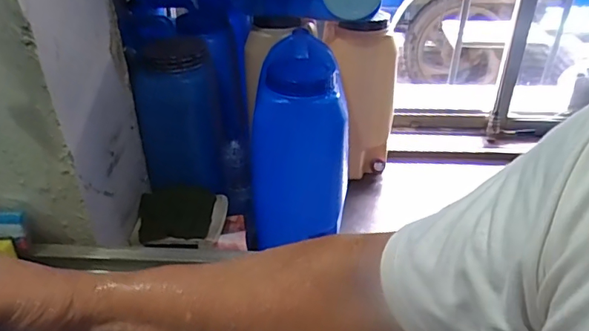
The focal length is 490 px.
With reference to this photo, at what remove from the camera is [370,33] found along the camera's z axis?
3.762 feet

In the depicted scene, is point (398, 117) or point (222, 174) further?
point (398, 117)

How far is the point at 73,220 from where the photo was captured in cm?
76.9

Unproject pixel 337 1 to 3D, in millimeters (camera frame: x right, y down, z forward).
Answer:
(91, -346, 1029)

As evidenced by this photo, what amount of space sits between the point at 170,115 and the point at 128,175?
0.468ft

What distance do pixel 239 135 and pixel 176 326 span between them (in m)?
0.764

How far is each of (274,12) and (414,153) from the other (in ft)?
2.077

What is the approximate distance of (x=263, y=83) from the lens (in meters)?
0.848

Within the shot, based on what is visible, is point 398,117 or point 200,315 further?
point 398,117

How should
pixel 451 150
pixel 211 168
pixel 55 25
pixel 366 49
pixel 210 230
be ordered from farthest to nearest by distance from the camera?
pixel 451 150
pixel 366 49
pixel 211 168
pixel 210 230
pixel 55 25

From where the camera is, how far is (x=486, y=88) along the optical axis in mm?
2235

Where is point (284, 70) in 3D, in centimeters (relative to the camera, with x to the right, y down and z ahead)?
(-1.8, -17.2, 88.0)

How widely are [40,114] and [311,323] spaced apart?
1.692 ft

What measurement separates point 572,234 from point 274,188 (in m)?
0.803

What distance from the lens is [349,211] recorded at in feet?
4.054

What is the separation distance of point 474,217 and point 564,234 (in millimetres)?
68

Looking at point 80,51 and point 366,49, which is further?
point 366,49

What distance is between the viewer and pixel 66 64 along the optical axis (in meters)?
0.695

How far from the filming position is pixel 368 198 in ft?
4.230

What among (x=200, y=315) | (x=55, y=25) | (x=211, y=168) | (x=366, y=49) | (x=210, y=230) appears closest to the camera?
(x=200, y=315)

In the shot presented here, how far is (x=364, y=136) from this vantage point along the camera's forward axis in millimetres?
1318

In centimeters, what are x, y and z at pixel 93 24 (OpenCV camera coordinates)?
(-31.8, -22.3, 77.2)

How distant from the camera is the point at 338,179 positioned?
3.241ft
